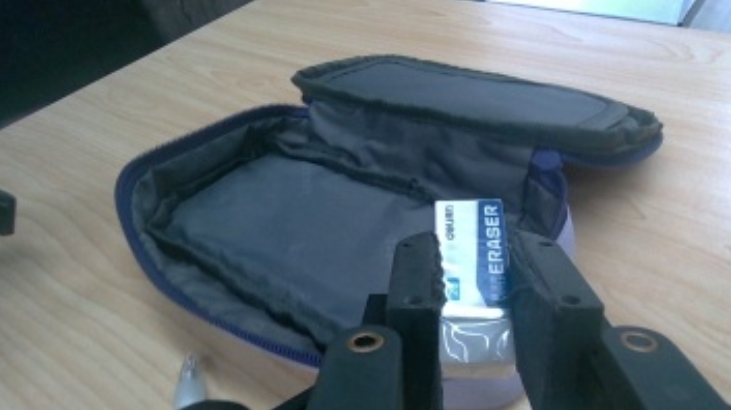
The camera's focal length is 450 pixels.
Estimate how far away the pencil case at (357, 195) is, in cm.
23.0
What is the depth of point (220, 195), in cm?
25.5
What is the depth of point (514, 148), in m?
0.210
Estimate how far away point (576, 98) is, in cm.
25.2
